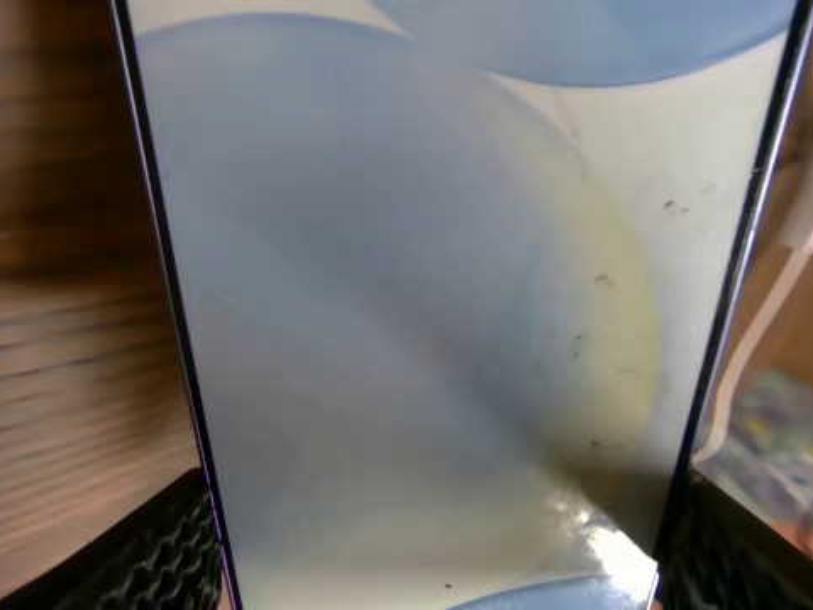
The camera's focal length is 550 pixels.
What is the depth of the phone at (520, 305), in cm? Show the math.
Physical size: about 7.7 cm
Endpoints: (171, 305), (732, 305)
Apparent size = 732 - 171 = 561 px
Distance = focal length * physical size / apparent size = 550 * 7.7 / 561 = 7.5 cm
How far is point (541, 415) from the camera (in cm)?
8.2
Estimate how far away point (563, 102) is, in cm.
6.5
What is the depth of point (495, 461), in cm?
8.6
